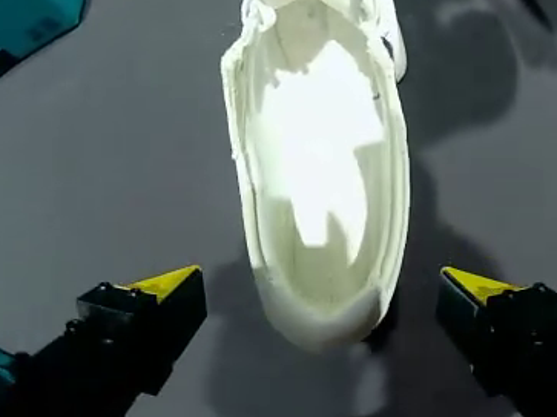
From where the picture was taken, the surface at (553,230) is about 18.9 centimeters away.
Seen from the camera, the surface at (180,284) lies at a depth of 9.8 centimeters.
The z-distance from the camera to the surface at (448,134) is 20.8 centimeters.
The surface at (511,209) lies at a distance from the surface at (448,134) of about 7.7 centimeters.
